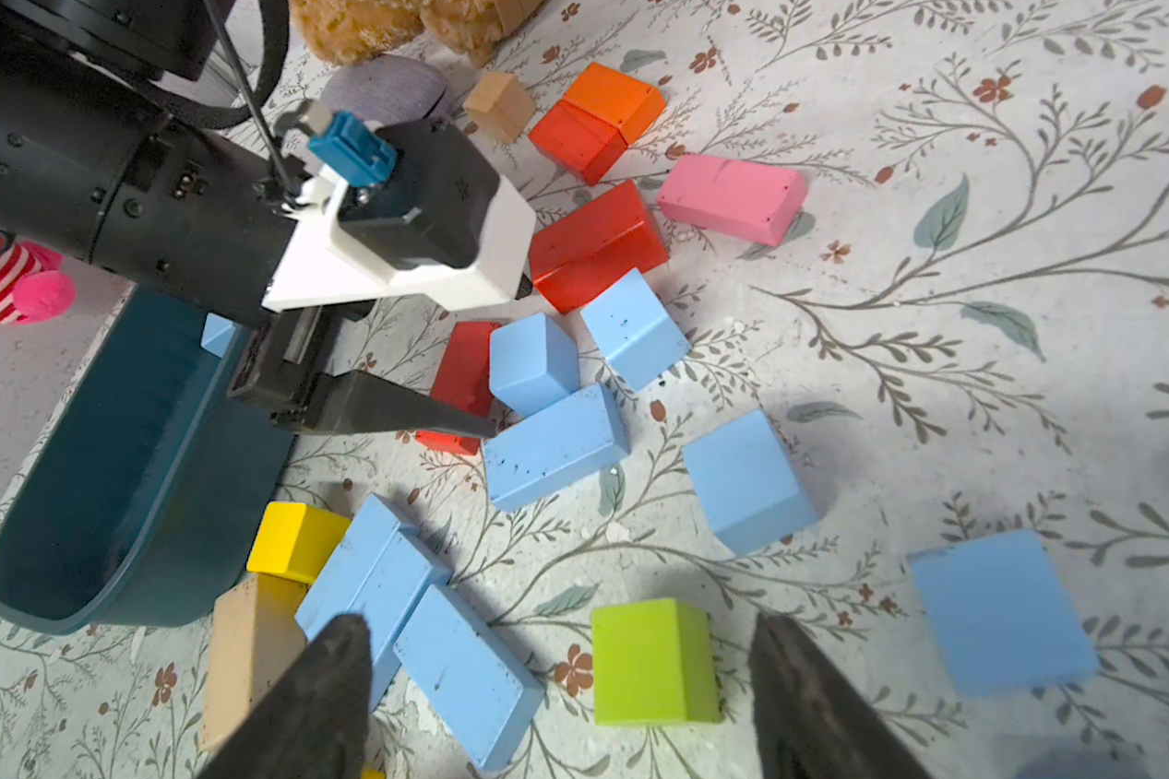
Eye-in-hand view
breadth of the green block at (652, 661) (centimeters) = 3.7
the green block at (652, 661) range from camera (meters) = 0.184
